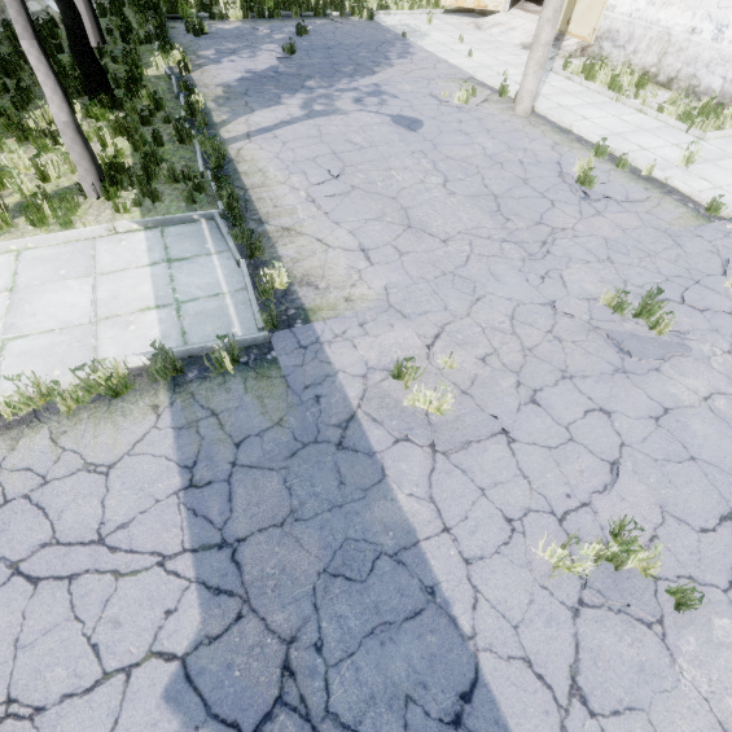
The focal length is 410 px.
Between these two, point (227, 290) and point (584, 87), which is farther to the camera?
point (584, 87)

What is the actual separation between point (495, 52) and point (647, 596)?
59.7 ft

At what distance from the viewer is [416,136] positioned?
980 centimetres

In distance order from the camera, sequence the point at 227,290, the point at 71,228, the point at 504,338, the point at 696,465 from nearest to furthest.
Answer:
the point at 696,465 < the point at 504,338 < the point at 227,290 < the point at 71,228

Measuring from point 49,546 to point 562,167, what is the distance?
10630 mm

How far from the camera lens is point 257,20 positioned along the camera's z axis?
16.8m

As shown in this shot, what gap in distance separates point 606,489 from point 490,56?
16.6m

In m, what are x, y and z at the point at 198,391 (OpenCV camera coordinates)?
(-1.89, 0.30, 4.70)

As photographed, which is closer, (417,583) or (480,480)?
(417,583)

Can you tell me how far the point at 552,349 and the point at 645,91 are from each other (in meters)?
12.0

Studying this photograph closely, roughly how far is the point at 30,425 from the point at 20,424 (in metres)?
0.11

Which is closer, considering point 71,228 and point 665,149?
point 71,228

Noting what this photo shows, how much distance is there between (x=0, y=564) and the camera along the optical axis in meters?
3.48

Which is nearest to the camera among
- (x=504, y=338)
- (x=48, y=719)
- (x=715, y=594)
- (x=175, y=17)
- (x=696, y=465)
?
(x=48, y=719)

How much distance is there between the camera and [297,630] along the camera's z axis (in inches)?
128

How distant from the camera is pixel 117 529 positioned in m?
3.70

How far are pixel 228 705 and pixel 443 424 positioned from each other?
3004 mm

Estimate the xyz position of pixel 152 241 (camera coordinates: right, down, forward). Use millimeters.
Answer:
(-3352, -1949, 6551)

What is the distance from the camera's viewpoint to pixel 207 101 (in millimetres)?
10616

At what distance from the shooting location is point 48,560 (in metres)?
3.51

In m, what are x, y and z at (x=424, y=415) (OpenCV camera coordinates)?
(0.66, 0.55, 4.63)

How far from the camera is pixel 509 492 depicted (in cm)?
407

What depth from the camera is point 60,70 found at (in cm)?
1086
